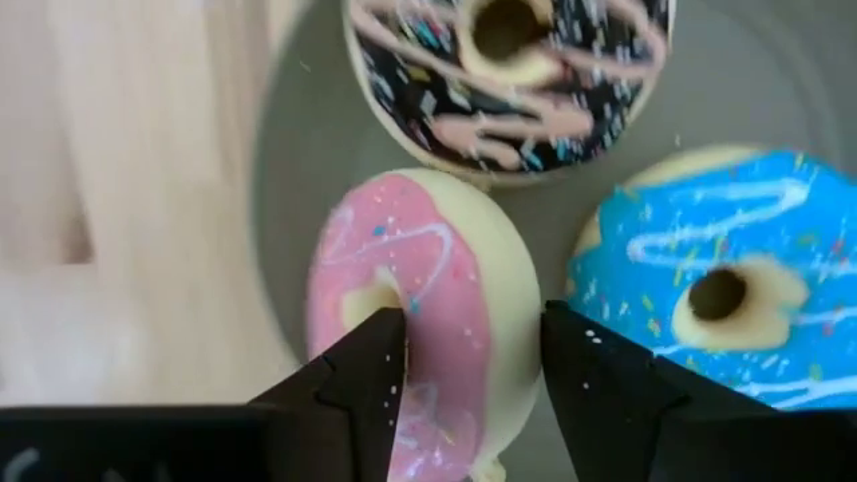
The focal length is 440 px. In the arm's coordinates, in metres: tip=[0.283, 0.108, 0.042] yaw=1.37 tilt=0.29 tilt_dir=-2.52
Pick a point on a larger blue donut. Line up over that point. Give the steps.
Larger blue donut: pixel (781, 188)
Going straight down, the gripper lands at: (471, 316)
Error right in the image ~ 0.074 m
Error up in the image ~ 0.032 m
Image right, in the arm's axes = (cos(yaw), sin(yaw)) = (cos(1.37), sin(1.37)) = (0.199, 0.980)
Image up, in the arm's axes = (-sin(yaw), cos(yaw)) = (-0.980, 0.199)
Move = error right * image right + error up * image up = 0.074 * (0.199, 0.980) + 0.032 * (-0.980, 0.199) = (-0.017, 0.079) m
Goal = tip + move = (0.283, 0.108) + (-0.017, 0.079) = (0.266, 0.187) m
Distance to move = sqrt((-0.017)**2 + 0.079**2) = 0.081 m
Lined up already (within 0.02 m)? 0.081 >= 0.02, so no
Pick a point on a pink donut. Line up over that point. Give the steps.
Pink donut: pixel (421, 252)
Going straight down, the gripper lands at: (471, 316)
Error right in the image ~ -0.012 m
Error up in the image ~ 0.017 m
Image right, in the arm's axes = (cos(yaw), sin(yaw)) = (cos(1.37), sin(1.37)) = (0.199, 0.980)
Image up, in the arm's axes = (-sin(yaw), cos(yaw)) = (-0.980, 0.199)
Move = error right * image right + error up * image up = -0.012 * (0.199, 0.980) + 0.017 * (-0.980, 0.199) = (-0.019, -0.008) m
Goal = tip + move = (0.283, 0.108) + (-0.019, -0.008) = (0.264, 0.100) m
Distance to move = sqrt((-0.019)**2 + (-0.008)**2) = 0.021 m
Lined up already (within 0.02 m)? 0.021 >= 0.02, so no
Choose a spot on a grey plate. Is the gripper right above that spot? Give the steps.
Grey plate: pixel (757, 87)
Going straight down, the gripper lands at: (471, 316)
Error right in the image ~ 0.076 m
Error up in the image ~ 0.059 m
Image right, in the arm's axes = (cos(yaw), sin(yaw)) = (cos(1.37), sin(1.37)) = (0.199, 0.980)
Image up, in the arm's axes = (-sin(yaw), cos(yaw)) = (-0.980, 0.199)
Move = error right * image right + error up * image up = 0.076 * (0.199, 0.980) + 0.059 * (-0.980, 0.199) = (-0.043, 0.086) m
Goal = tip + move = (0.283, 0.108) + (-0.043, 0.086) = (0.240, 0.194) m
Distance to move = sqrt((-0.043)**2 + 0.086**2) = 0.096 m
Lined up (within 0.02 m)? 0.096 >= 0.02, so no
